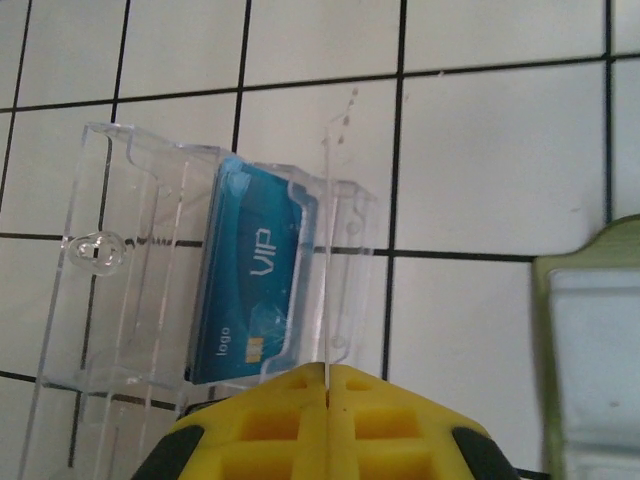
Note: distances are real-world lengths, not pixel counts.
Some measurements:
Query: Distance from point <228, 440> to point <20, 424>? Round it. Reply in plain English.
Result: About 30 cm, straight-line.
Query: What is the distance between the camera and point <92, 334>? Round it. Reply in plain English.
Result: 26 cm, roughly.
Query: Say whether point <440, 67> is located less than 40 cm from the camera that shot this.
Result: Yes
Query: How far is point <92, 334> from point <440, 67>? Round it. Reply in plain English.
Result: It's about 27 cm.
